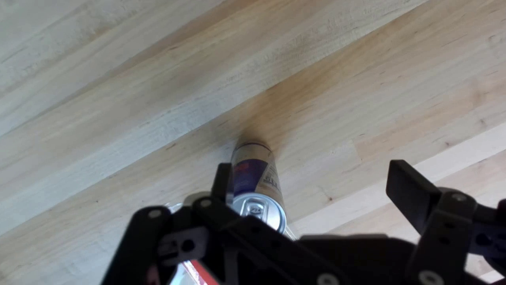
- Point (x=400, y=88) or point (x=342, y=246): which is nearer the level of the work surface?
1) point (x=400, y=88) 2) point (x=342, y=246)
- 1
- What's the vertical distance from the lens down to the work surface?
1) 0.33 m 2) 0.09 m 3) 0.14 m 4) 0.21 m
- 1
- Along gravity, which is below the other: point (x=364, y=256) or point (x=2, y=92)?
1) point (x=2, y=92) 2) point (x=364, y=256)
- 1
